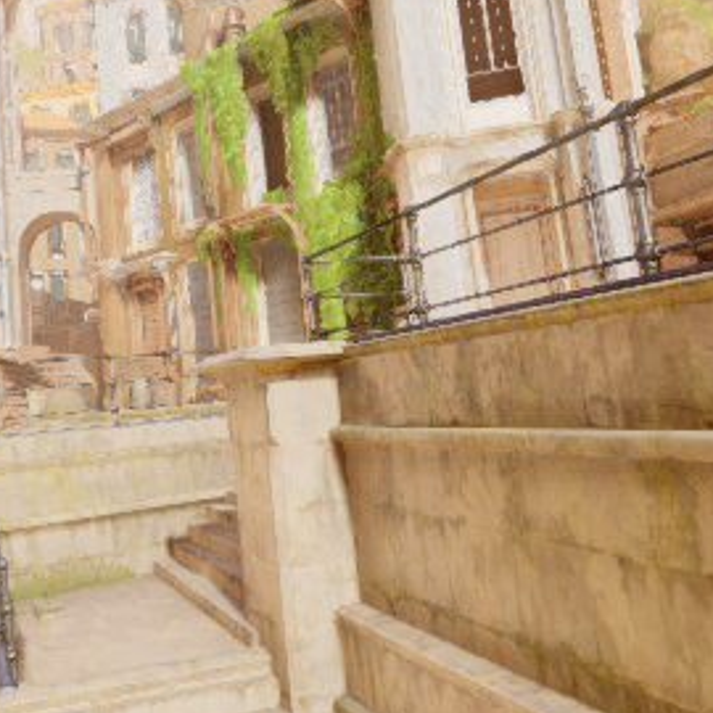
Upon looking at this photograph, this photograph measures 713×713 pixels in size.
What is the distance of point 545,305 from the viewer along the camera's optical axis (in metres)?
4.92

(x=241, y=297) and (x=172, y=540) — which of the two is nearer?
(x=172, y=540)

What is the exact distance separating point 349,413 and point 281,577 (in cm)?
144

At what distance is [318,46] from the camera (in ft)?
63.7

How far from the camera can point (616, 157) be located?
15365 millimetres

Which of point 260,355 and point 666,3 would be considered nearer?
point 260,355

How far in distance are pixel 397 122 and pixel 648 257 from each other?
44.4 feet

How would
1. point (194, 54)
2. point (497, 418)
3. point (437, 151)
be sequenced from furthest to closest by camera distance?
point (194, 54) → point (437, 151) → point (497, 418)

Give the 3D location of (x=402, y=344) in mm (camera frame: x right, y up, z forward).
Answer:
(297, 115, 6293)

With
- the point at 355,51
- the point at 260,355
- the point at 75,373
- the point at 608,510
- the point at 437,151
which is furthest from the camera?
the point at 75,373

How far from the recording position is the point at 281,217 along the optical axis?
20.4 m

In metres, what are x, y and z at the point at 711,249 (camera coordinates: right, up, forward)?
(5.96, 1.95, 15.64)

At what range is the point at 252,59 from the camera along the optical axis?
20422mm

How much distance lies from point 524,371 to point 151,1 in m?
39.4

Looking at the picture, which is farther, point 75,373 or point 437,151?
point 75,373

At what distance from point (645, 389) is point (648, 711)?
1.55 meters

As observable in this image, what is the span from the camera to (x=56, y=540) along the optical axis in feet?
34.4

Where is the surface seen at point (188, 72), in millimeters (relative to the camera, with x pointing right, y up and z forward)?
(-4473, 7598, 21436)

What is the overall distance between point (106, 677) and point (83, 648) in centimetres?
113

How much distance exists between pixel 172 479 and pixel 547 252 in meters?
9.76

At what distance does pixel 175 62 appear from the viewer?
1525 inches

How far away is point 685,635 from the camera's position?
428cm

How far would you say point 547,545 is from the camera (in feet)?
16.7
